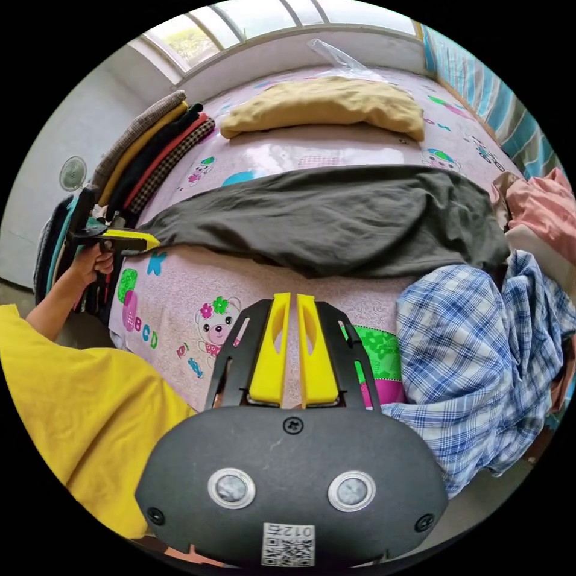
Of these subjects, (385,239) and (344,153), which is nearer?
(385,239)

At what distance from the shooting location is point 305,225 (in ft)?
1.026

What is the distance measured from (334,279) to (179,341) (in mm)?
385

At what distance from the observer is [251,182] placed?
1.285 ft

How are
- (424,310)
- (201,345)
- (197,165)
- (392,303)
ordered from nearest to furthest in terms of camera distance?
(424,310) < (392,303) < (201,345) < (197,165)

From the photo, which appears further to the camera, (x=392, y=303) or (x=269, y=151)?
(x=269, y=151)

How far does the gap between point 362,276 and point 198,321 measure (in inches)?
14.06

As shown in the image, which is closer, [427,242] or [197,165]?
[427,242]

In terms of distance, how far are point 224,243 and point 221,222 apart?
6.1 centimetres

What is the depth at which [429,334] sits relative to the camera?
169mm

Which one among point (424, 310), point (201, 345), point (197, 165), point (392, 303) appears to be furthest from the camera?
point (197, 165)

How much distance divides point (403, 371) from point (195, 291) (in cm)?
44.9

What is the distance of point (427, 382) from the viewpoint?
14.2 centimetres

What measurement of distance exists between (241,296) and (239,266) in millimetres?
66

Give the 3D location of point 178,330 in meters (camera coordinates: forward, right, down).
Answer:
(0.366, -0.276, 0.105)

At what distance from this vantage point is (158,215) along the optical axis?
0.500 metres

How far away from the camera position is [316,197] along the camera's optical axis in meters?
0.324

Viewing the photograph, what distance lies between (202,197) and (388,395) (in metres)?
0.665

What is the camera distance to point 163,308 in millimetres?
403

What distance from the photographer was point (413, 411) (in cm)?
12.8

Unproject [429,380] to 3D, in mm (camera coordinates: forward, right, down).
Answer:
(142, 170, 110)

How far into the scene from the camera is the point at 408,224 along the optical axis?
0.792 feet

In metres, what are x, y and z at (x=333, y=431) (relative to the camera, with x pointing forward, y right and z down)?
(0.040, 0.014, 0.044)
